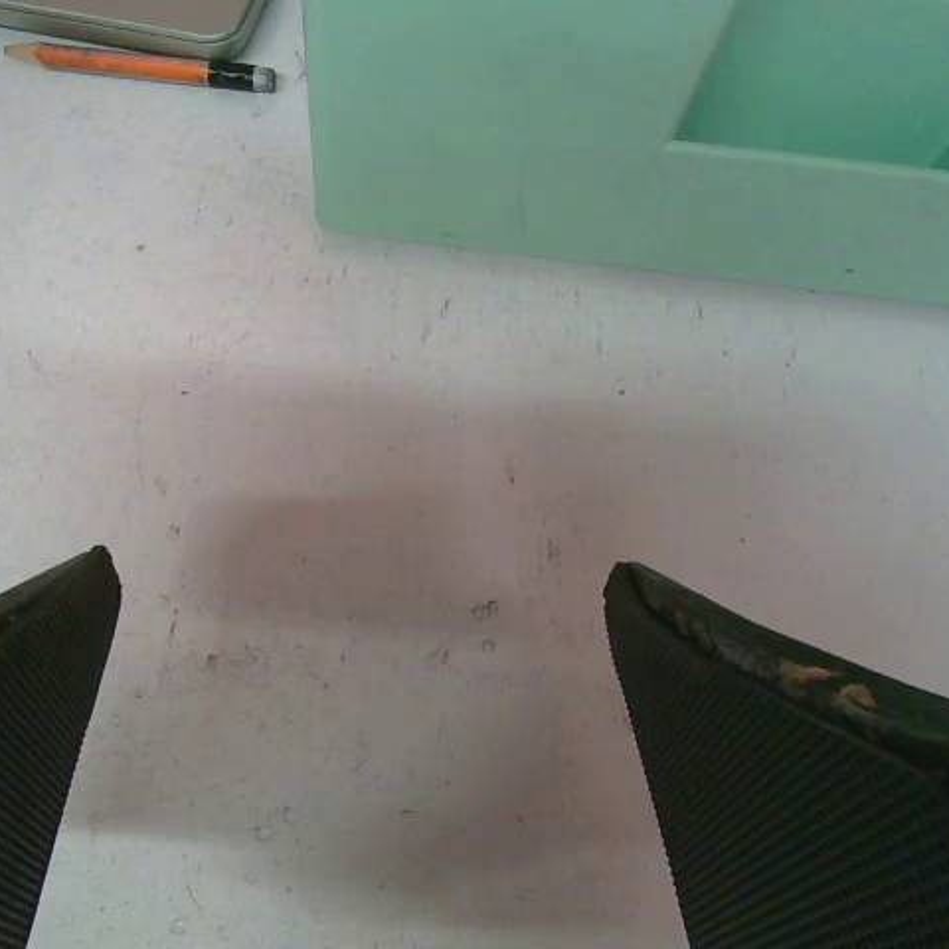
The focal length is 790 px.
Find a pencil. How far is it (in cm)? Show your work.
Location: (242, 78)
Opposite edges: (4, 51), (275, 81)
Span in pixels = sqrt((275 - 4)**2 + (81 - 51)**2) = 273 px
True span ~ 8.7 cm
Depth = focal length * true span / span in pixels = 790 * 8.7 / 273 = 25.2 cm
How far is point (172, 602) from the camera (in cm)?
17.9
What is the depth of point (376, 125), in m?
0.181
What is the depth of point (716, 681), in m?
0.091
